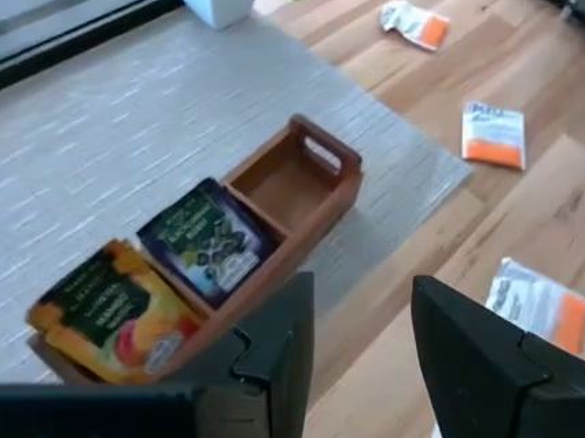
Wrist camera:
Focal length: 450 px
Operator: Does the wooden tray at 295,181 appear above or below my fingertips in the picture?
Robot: above
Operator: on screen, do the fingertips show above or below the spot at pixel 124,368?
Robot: above
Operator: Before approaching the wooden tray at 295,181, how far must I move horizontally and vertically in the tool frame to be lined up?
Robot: left by 4.3 centimetres, then down by 4.9 centimetres
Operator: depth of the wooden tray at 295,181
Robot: 39.7 centimetres
